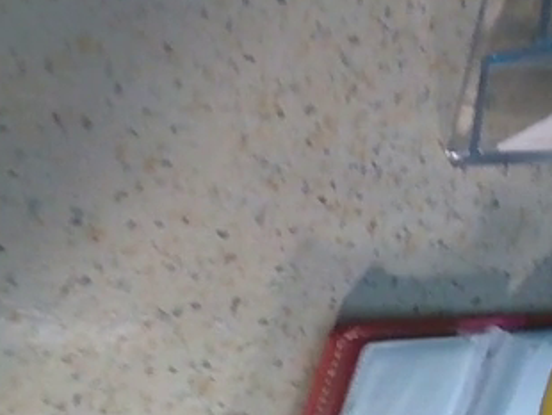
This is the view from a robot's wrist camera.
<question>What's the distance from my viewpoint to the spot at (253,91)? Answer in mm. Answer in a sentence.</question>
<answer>I'd estimate 162 mm.</answer>
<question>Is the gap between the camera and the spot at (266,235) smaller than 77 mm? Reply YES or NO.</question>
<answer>NO</answer>
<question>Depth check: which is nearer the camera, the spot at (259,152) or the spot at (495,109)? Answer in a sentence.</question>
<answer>The spot at (259,152) is in front.</answer>
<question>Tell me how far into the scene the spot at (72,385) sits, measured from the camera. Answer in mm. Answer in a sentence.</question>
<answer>The depth is 163 mm.</answer>
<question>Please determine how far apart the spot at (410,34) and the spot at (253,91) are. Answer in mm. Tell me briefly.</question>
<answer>About 50 mm apart.</answer>
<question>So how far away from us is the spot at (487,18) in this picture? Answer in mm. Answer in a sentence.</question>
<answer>It's 200 mm away.</answer>
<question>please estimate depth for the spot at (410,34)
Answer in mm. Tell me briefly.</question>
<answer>Close to 185 mm.</answer>
